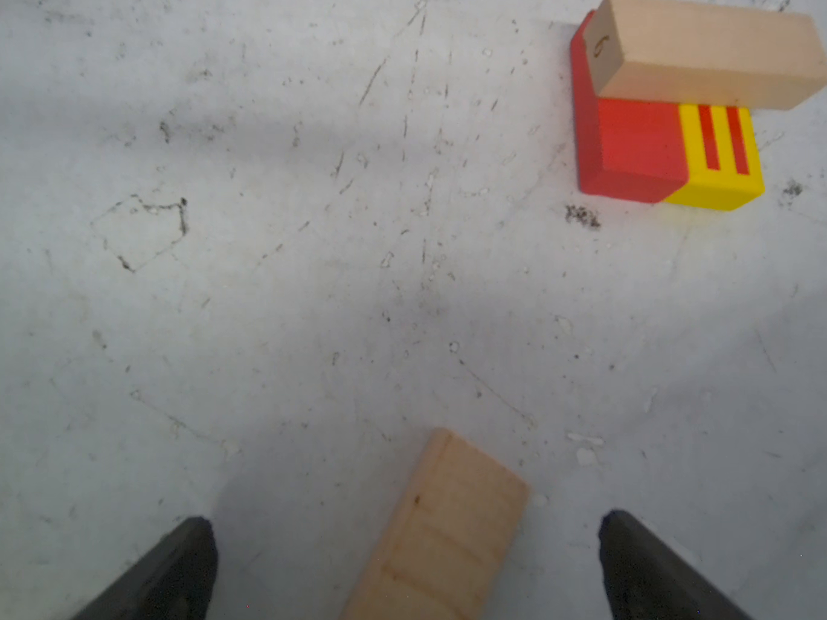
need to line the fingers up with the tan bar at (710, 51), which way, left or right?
The answer is right.
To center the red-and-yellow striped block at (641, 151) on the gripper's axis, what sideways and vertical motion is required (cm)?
The gripper should go 7.7 cm to the right and 6.9 cm up.
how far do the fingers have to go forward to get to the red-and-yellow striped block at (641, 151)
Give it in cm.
7.3 cm along the approach axis.
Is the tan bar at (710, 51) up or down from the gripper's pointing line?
For pointing at the tan bar at (710, 51), the required vertical shift in the gripper's own frame is up.
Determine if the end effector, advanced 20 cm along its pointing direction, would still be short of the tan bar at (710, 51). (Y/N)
N
